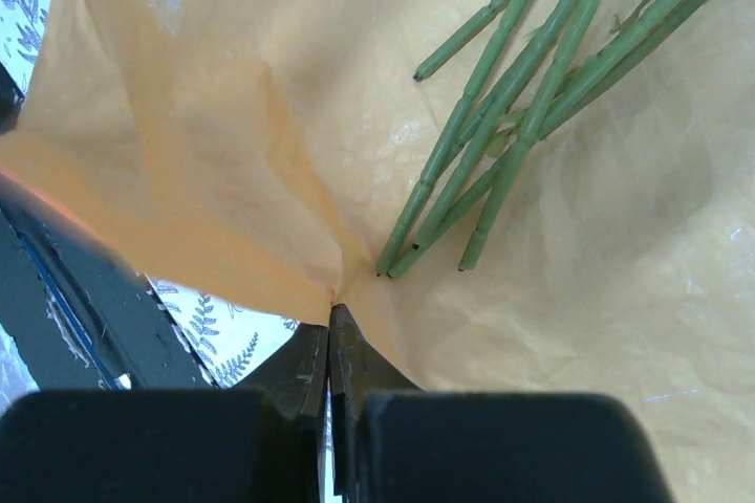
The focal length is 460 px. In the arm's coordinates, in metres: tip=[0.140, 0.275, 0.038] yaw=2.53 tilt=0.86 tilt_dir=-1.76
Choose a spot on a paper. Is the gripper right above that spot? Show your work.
Paper: at (221, 138)
Going straight down, the gripper lands at: (362, 297)
Offset right in the image: about -0.057 m
Offset up in the image: about 0.062 m
Image right, in the arm's axes = (cos(yaw), sin(yaw)) = (cos(2.53), sin(2.53)) = (-0.819, 0.574)
Image up, in the arm's axes = (-sin(yaw), cos(yaw)) = (-0.574, -0.819)
Move = offset right * image right + offset up * image up = -0.057 * (-0.819, 0.574) + 0.062 * (-0.574, -0.819) = (0.011, -0.083) m
New position = tip + move = (0.140, 0.275) + (0.011, -0.083) = (0.151, 0.192) m
Length of the move = sqrt(0.011^2 + (-0.083)^2) = 0.084 m
Lined up (within 0.02 m)? 0.084 >= 0.02, so no
